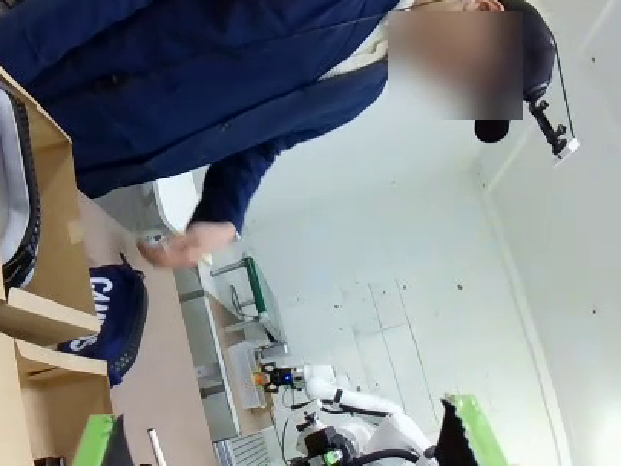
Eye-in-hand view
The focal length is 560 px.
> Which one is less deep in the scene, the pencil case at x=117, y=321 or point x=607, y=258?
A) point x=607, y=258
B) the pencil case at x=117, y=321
B) the pencil case at x=117, y=321
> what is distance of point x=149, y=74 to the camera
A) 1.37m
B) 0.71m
B) 0.71m
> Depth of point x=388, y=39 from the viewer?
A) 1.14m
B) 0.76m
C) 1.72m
B) 0.76m
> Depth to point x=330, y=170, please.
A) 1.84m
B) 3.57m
B) 3.57m
